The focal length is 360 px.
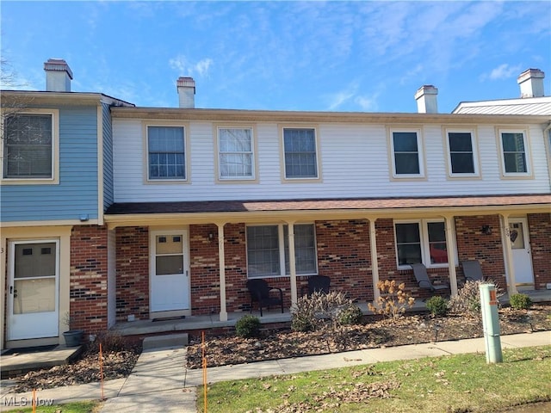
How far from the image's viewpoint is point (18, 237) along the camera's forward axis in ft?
25.6

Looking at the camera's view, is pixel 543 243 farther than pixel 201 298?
Yes

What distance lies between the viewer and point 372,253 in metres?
9.49

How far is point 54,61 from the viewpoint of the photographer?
939 cm

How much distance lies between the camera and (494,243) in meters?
11.0

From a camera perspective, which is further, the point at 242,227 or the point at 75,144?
the point at 242,227

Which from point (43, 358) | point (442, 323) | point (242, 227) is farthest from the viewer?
point (242, 227)

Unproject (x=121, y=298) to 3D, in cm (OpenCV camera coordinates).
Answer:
(-376, 227, 892)

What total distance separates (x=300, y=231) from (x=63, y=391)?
21.4ft

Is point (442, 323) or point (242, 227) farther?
point (242, 227)

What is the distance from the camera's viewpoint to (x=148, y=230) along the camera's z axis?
30.5 ft

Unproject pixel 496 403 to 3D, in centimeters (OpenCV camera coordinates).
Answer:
(256, 229, 422)

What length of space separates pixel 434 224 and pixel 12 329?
431 inches

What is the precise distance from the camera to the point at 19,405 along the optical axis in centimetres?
496

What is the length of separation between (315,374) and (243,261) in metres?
4.62

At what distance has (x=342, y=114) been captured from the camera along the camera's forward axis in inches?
417

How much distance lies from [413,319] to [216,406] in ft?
18.4

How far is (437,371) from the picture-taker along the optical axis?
530cm

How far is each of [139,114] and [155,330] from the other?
18.0 feet

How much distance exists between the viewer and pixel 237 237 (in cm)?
974

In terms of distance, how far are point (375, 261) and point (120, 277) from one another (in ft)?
21.1

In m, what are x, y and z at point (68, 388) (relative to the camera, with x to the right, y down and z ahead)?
(-3.12, 2.74, 5.49)

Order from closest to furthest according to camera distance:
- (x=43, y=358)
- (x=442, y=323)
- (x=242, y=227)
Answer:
(x=43, y=358) < (x=442, y=323) < (x=242, y=227)
